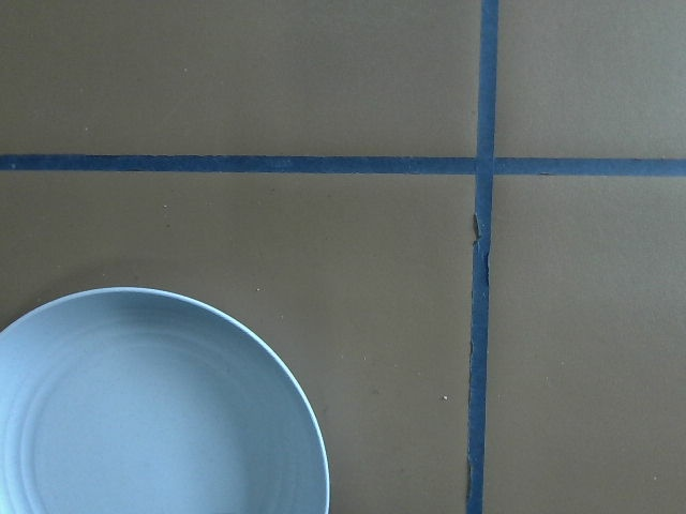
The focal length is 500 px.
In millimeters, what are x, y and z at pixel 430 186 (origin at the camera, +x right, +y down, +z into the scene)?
(52, -41, 298)

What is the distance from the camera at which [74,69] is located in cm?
30.0

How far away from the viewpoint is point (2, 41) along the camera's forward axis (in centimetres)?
30.1

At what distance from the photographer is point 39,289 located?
1.017ft

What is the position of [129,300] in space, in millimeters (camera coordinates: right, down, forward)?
(-125, 26, 288)

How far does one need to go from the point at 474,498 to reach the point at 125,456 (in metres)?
0.22

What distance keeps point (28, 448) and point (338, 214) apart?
240mm

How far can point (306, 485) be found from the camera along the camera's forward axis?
29.2 cm

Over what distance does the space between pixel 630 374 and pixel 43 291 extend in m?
0.37

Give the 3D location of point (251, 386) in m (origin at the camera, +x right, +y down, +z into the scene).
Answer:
(-0.056, 0.079, 0.299)

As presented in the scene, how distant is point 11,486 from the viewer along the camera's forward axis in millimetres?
302

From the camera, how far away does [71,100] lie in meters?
0.30

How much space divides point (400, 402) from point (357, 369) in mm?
33

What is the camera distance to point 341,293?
30.3cm

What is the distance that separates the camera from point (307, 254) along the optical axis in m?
0.30

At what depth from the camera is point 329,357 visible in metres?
0.31

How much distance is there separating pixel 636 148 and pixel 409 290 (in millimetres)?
158

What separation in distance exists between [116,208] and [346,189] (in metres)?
0.14
